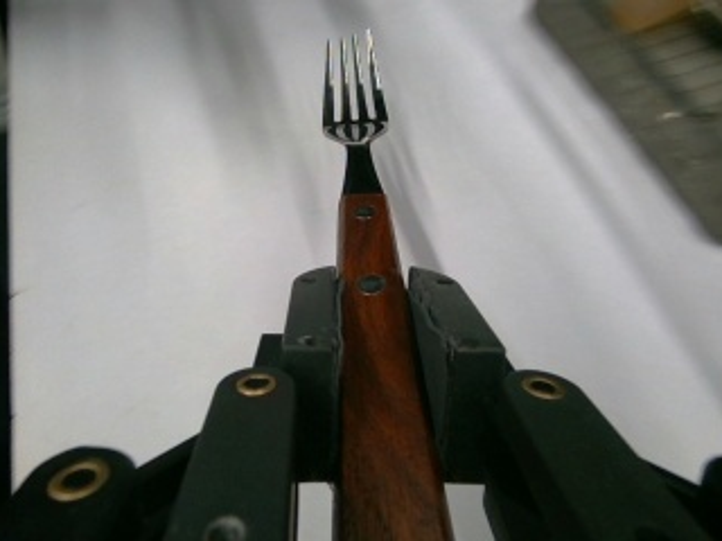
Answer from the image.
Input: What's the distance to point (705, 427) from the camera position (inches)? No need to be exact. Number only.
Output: 6
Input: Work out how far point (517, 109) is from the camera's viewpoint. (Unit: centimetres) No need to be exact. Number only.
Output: 22
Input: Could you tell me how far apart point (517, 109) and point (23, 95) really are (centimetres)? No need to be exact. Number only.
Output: 24
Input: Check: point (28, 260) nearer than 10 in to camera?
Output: yes
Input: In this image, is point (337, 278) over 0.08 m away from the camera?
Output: yes
